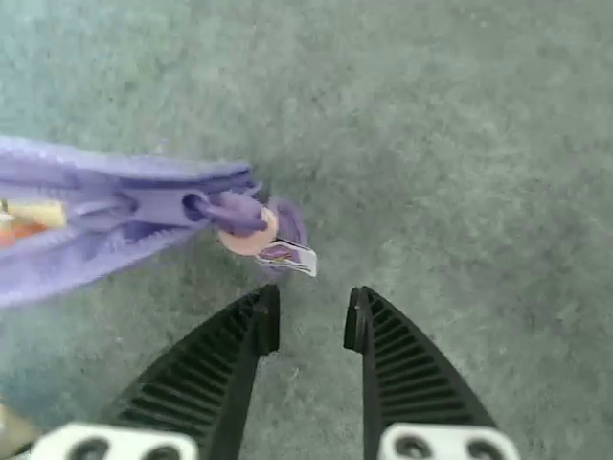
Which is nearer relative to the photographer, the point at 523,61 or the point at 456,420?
the point at 456,420

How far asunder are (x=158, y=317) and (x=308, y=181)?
0.130 metres

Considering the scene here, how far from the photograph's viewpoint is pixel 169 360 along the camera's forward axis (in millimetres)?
93

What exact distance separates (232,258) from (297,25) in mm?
166

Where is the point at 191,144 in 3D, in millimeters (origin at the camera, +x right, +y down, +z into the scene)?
(-83, -57, 287)

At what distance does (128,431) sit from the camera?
0.072 meters

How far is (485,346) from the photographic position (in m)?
0.282

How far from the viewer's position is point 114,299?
0.275m

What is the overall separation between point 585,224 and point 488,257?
0.070 m

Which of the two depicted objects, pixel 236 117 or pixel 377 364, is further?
pixel 236 117

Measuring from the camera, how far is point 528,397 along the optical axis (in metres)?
0.280

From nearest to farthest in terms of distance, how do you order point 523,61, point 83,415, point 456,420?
point 456,420, point 83,415, point 523,61

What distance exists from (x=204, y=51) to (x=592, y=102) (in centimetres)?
27.0

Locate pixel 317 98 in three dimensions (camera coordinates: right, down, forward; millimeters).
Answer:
(0, -90, 294)

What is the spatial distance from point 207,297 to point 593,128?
0.285m

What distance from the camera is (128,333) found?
0.898 feet

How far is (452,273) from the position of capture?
28.5cm

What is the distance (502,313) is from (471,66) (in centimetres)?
16.9

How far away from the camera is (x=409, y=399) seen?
0.085 metres

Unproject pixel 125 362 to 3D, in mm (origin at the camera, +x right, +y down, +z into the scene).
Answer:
(-120, 83, 272)

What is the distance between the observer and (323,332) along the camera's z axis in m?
0.279

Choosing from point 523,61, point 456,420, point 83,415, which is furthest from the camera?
point 523,61
